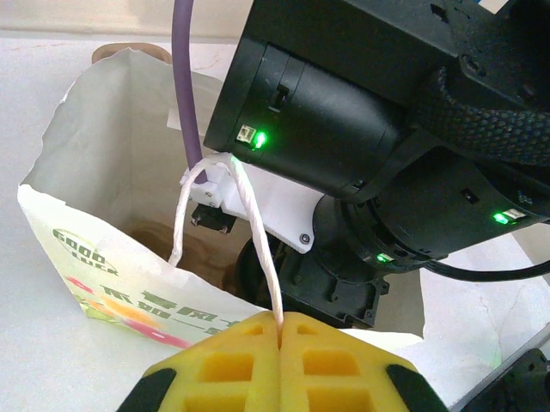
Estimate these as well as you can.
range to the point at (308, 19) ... 3.2 inches
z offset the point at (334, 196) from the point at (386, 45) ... 1.7 inches
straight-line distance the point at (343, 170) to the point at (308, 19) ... 1.8 inches
